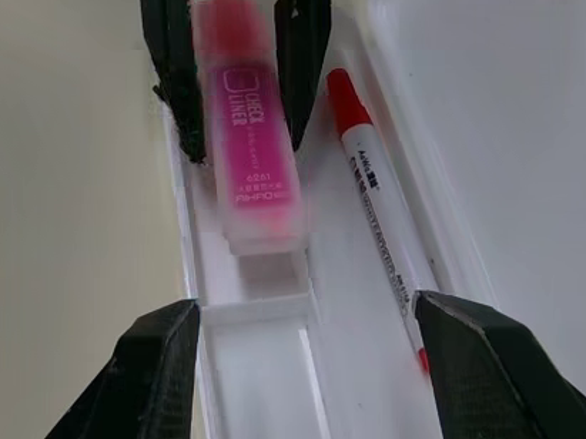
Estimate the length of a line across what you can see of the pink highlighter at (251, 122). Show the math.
True size ≈ 2.7 cm
Endpoints: (206, 130), (284, 117)
Apparent size = sqrt((284 - 206)^2 + (130 - 117)^2) = 79 px
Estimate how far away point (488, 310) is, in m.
0.089
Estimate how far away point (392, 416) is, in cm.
18.0
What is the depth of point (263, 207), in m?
0.171
